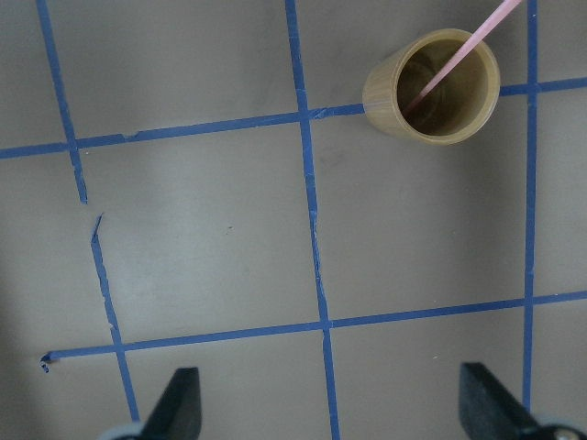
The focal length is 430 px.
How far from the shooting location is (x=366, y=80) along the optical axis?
1.421 feet

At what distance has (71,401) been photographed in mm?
524

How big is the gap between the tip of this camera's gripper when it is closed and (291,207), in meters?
0.316

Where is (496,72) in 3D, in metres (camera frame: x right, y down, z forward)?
(0.148, -0.108, 0.313)

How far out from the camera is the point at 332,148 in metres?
0.452

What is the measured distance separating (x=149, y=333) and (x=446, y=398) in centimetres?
37.0

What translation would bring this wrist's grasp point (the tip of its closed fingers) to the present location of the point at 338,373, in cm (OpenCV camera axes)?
(4.1, 12.9, 35.7)

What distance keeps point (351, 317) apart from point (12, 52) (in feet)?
1.501

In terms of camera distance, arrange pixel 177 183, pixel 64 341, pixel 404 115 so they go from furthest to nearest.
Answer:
pixel 64 341 → pixel 177 183 → pixel 404 115

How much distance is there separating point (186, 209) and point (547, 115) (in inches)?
15.58

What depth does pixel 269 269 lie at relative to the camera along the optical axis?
0.484 m

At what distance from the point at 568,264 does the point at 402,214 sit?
8.00 inches

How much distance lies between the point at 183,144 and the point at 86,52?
13.0 cm

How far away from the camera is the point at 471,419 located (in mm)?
136

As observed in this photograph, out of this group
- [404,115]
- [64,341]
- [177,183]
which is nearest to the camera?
[404,115]

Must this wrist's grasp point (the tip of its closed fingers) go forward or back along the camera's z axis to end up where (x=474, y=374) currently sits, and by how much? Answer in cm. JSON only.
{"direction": "back", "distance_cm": 2.5}

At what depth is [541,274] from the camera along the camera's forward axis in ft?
1.602

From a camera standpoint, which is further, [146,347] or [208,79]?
[146,347]

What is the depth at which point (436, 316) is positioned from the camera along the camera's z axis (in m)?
0.500

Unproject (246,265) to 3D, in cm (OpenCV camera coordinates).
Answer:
(-5.6, 5.1, 48.3)

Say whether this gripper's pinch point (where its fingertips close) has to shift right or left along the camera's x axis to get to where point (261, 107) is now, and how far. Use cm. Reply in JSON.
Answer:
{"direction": "left", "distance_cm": 4.6}

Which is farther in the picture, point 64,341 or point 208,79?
point 64,341

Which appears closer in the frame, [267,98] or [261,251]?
[267,98]

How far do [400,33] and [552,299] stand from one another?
34.8 centimetres

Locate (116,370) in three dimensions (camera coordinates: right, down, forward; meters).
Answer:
(-0.217, 0.182, 0.515)

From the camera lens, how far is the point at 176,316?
0.498m

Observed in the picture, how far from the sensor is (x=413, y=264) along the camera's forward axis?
484 mm
